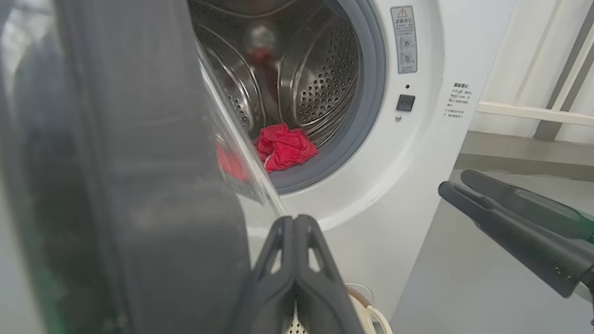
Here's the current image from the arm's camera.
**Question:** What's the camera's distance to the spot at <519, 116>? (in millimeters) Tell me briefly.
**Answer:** Close to 1493mm.

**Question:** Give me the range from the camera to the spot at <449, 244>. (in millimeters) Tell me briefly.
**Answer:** Its depth is about 986mm.

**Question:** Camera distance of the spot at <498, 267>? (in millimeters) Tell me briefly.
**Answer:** Depth: 924mm.

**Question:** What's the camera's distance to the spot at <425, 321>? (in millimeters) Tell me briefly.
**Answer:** The spot at <425, 321> sits about 735mm away.

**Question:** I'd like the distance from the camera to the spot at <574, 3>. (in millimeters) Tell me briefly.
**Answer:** The camera is 1358mm from the spot at <574, 3>.

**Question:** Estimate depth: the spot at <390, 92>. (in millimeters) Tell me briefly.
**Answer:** It's 479mm away.

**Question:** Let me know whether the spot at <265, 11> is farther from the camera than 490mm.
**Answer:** yes

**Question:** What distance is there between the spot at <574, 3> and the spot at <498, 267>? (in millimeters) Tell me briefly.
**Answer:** Straight line: 1125mm.

